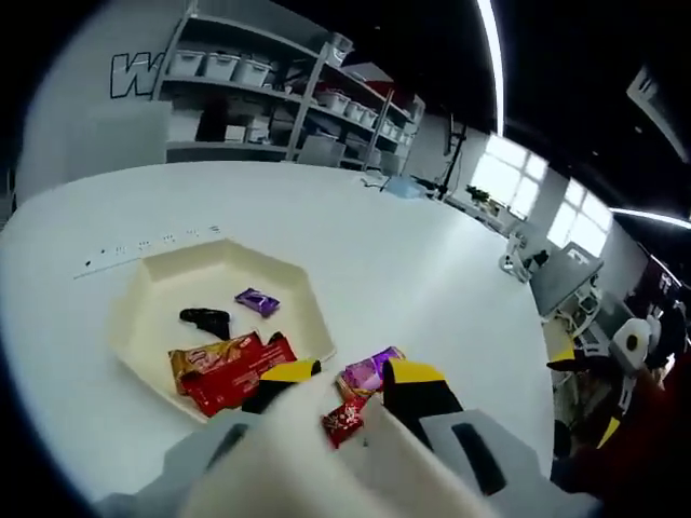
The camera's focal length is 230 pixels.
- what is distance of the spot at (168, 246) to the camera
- ~0.246 metres
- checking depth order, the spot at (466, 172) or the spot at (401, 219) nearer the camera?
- the spot at (401, 219)
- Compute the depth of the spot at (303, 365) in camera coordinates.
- ~0.103 metres
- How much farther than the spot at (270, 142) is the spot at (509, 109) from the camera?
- ~0.471 metres
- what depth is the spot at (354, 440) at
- ~0.135 metres
